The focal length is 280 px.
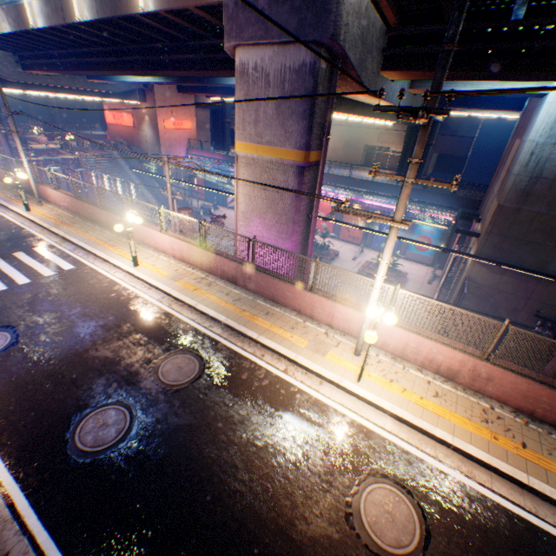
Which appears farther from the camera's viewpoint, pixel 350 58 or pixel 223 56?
pixel 223 56

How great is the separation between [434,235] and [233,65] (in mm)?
23040

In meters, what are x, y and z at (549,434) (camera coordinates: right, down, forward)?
(6.44, 3.72, 6.59)

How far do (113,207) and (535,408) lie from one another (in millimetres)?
39525

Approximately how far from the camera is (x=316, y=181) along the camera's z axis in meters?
10.7

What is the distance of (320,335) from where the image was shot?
355 inches

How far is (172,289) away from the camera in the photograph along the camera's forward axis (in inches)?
419

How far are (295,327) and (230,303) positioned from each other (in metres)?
2.57

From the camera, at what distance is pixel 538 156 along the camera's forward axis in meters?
13.0

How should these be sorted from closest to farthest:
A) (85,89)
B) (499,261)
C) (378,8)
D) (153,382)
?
(153,382) → (378,8) → (499,261) → (85,89)

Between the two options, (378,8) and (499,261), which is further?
(499,261)

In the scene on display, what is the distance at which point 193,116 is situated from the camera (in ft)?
132

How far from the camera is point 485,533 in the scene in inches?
198

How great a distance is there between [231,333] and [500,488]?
7387mm

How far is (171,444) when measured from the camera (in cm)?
594

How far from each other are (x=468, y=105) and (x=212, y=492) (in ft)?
95.9

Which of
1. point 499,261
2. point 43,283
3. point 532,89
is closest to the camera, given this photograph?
point 532,89

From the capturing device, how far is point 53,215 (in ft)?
53.7

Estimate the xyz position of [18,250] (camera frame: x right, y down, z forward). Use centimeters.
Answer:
(-1195, -126, 1281)

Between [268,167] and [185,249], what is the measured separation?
5.06 m

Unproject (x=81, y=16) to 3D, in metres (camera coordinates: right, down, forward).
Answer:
(-9.59, -12.73, 13.55)

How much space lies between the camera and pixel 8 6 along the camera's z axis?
16.5 metres

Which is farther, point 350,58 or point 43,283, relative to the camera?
point 43,283
